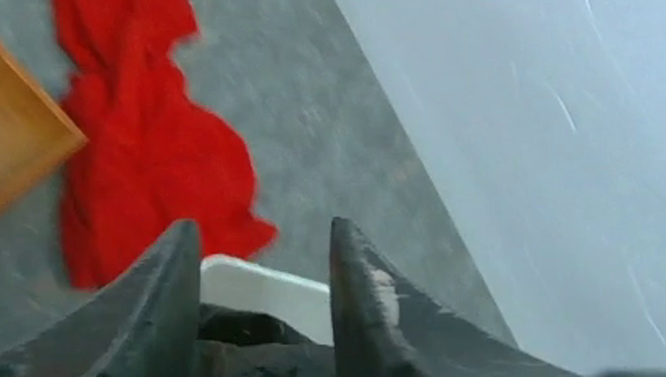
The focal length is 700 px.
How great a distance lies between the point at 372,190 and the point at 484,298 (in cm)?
18.4

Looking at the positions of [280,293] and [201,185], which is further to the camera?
[201,185]

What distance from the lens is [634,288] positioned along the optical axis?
2.492 feet

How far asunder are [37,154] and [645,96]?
22.12 inches

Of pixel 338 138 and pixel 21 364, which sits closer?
pixel 21 364

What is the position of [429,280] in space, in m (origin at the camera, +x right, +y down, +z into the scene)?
(0.101, 0.098, 0.772)

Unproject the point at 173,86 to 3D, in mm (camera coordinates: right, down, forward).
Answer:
(-143, -91, 609)

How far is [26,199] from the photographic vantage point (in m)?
0.519

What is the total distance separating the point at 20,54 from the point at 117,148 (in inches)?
5.10

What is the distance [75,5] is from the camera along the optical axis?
1.931ft

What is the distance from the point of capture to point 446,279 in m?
0.790

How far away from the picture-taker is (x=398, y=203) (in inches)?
30.97

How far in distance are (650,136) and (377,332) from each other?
69.0 centimetres

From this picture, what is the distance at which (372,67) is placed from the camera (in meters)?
0.855

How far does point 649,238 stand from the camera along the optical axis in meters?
0.735

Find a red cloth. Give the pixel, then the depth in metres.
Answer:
[141,128], 0.557 metres

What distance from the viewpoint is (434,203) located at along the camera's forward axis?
32.48 inches

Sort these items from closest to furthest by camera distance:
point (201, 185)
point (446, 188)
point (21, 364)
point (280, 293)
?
point (21, 364) < point (280, 293) < point (201, 185) < point (446, 188)
